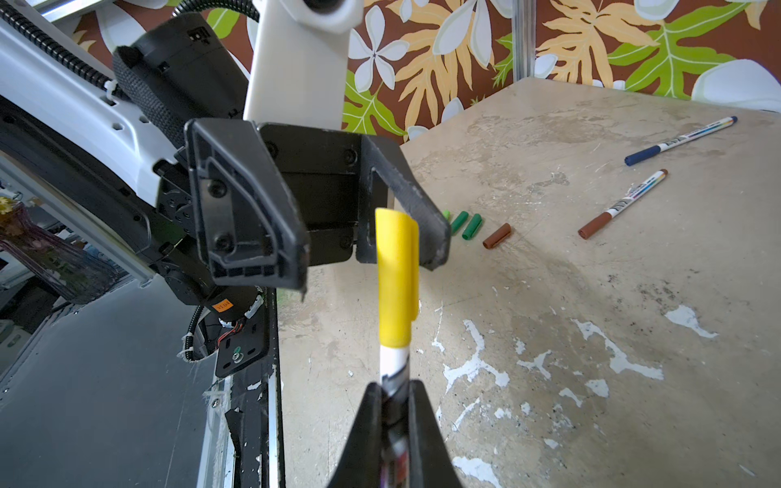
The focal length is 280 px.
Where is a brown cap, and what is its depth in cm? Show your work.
Position in the image: (497, 236)
Opposite edges: (485, 247), (510, 226)
Apparent size = sqrt((510 - 485)^2 + (247 - 226)^2) = 33 px
True size: about 4.4 cm
Depth = focal length * true size / apparent size = 280 * 4.4 / 33 = 37.3 cm
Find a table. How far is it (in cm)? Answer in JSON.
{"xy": [592, 296], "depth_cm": 27.5}
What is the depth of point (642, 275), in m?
0.273
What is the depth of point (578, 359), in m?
0.242
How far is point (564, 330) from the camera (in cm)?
26.3
